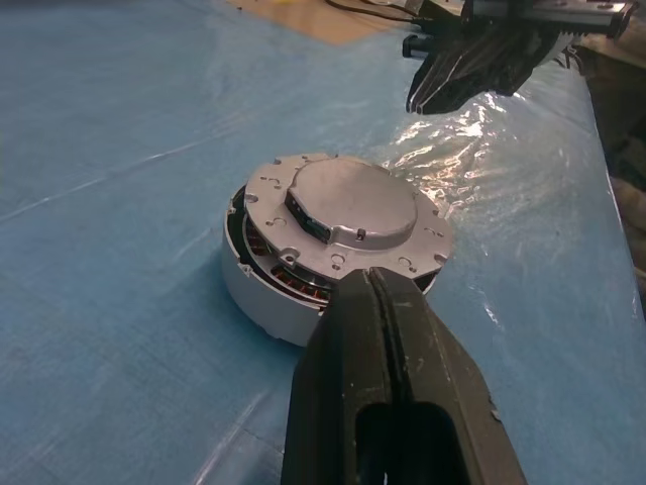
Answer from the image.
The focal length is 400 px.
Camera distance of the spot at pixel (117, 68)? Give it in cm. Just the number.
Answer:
32.0
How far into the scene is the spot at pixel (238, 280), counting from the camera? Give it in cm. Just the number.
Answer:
15.0
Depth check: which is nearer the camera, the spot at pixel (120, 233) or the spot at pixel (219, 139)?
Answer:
spot at pixel (120, 233)
